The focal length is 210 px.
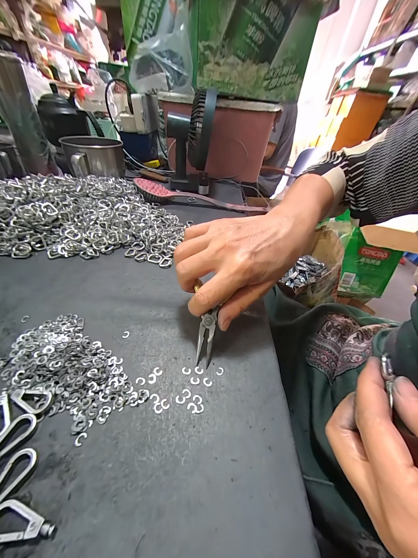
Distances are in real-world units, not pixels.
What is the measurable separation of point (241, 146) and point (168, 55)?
0.930 feet

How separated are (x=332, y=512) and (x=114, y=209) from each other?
1.706 ft

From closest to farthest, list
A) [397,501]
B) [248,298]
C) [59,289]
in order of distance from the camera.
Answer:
[397,501] → [248,298] → [59,289]

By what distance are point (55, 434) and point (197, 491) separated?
107mm

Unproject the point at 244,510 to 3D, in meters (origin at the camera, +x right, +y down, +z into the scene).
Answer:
(0.022, 0.143, 0.127)

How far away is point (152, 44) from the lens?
0.516m

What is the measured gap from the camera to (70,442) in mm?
145

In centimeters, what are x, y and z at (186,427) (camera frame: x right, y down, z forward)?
(-1.7, 11.4, 15.8)

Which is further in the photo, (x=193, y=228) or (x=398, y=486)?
(x=193, y=228)

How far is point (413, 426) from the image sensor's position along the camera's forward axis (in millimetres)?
119

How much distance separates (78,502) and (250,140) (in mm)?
743

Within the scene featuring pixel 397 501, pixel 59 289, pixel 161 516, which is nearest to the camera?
pixel 397 501

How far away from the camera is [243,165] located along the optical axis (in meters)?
0.651

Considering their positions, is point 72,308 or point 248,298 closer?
point 248,298

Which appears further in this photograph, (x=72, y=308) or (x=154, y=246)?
(x=154, y=246)

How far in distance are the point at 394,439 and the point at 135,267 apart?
0.300m

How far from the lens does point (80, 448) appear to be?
5.65 inches

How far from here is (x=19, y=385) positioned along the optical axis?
0.552 ft

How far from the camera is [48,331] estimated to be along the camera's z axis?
8.06 inches

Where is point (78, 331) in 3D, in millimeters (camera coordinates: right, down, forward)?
(-134, 53, 211)

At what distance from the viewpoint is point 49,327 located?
8.23 inches

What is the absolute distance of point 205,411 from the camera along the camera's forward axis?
16.7 cm

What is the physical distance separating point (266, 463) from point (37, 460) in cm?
15.5
